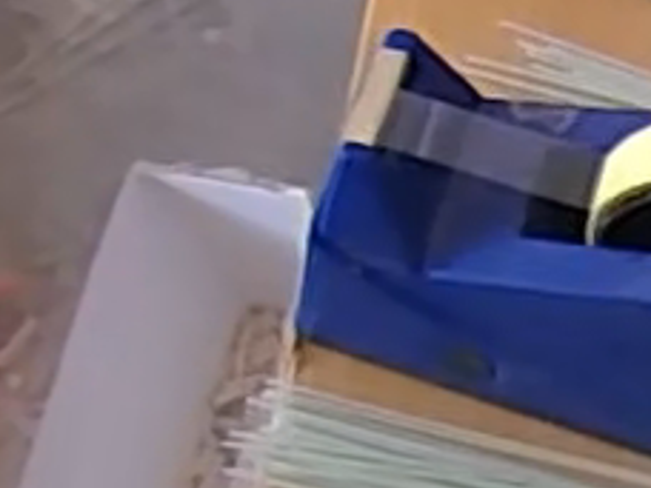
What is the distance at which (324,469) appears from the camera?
0.540m

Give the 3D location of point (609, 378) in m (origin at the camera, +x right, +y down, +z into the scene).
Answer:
(0.080, 0.038, 0.512)

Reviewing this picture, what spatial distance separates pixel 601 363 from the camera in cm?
51.0

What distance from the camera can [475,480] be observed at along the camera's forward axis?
537 millimetres

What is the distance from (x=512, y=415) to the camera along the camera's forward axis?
1.795ft

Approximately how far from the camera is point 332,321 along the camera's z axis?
54.1 centimetres

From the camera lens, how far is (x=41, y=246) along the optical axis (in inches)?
45.59

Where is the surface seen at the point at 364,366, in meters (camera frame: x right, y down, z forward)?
(0.012, 0.037, 0.557)

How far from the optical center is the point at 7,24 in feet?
4.020

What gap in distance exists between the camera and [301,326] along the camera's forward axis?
55.0cm

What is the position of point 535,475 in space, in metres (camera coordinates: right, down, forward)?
(0.062, 0.068, 0.539)

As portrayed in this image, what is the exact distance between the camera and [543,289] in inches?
19.35
